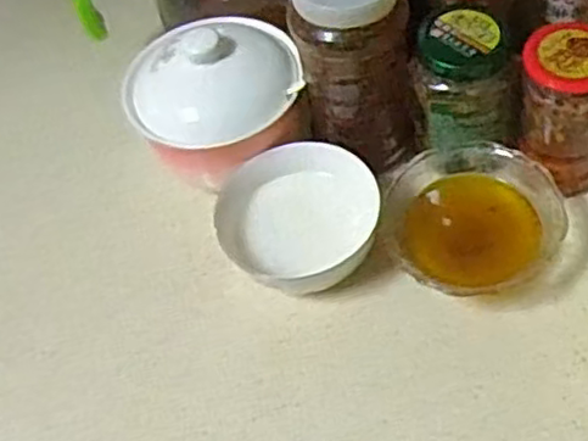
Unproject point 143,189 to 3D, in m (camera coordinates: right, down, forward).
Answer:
(-0.112, -0.025, 0.639)

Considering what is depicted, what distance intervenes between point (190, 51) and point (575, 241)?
1.000 ft

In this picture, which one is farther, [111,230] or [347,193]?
[111,230]

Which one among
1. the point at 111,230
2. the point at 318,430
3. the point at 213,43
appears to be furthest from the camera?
the point at 111,230

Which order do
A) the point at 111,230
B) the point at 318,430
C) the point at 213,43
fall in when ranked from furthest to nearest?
the point at 111,230 > the point at 213,43 > the point at 318,430

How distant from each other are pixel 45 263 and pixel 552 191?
36.5 cm

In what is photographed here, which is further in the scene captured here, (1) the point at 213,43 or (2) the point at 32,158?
(2) the point at 32,158

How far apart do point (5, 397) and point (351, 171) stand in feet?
0.86

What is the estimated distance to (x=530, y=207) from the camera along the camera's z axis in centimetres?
54.4

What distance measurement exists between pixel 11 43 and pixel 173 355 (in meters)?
0.38

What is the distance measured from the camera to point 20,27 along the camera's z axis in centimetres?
77.6

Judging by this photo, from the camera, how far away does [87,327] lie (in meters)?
0.57

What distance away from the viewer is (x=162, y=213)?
2.046 feet

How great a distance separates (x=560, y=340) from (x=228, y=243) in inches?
9.18

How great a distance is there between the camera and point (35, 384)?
21.75 inches

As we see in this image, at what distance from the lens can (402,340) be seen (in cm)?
52.6

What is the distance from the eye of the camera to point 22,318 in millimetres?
588

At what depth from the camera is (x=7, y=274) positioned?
611mm

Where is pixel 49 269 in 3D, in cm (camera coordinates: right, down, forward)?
(-17.0, 3.3, 60.9)

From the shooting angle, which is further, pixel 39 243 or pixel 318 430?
pixel 39 243

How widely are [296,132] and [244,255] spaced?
0.10 metres

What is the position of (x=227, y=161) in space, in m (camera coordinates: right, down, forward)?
(-0.046, -0.044, 0.589)

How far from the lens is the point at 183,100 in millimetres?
574
